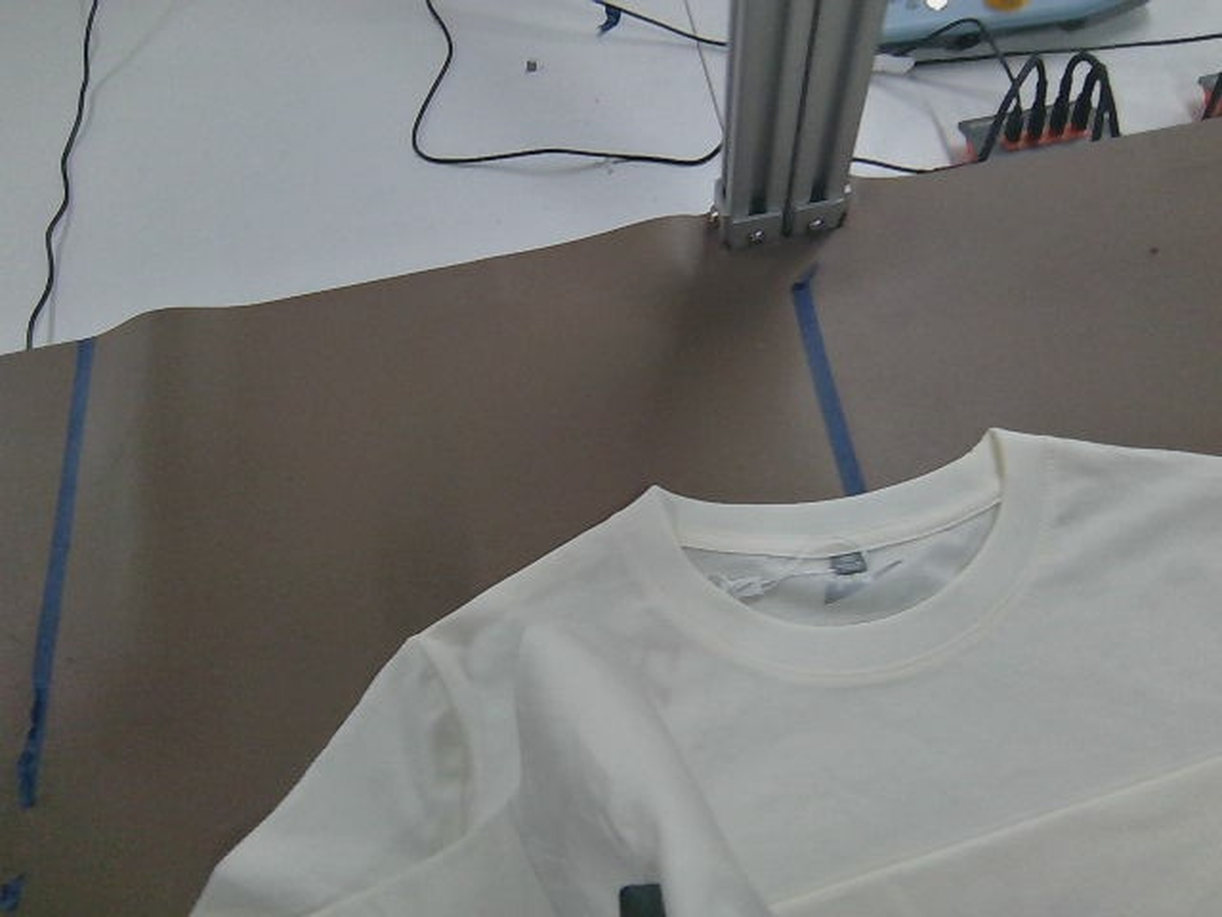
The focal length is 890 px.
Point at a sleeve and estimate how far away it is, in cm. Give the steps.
Pixel: (375, 807)
Edge pixels: (304, 777), (411, 866)
Span in the image = √((411 − 304)² + (866 − 777)²) = 139 px
Real span ≈ 6.3 cm
Depth = focal length × real span ÷ span in the image = 890 × 6.3 ÷ 139 = 40.3 cm
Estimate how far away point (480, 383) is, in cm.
47.2
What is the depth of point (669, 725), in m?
0.383
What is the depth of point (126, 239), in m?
0.685
